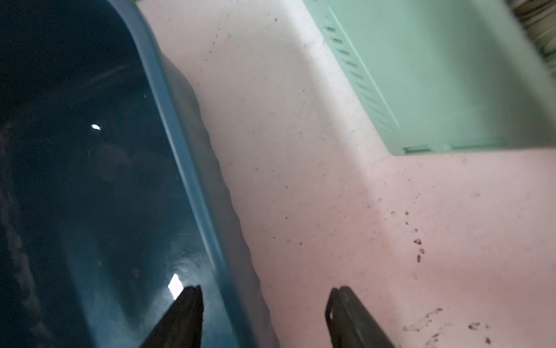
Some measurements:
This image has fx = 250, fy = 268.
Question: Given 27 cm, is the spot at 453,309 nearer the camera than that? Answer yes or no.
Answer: yes

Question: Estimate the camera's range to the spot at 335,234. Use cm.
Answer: approximately 14.2 cm

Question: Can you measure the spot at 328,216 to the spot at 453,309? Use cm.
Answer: approximately 7.8 cm

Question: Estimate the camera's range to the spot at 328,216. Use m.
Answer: approximately 0.142 m

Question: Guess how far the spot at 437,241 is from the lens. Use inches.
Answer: approximately 5.4 in

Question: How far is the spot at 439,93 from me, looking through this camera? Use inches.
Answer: approximately 2.9 in

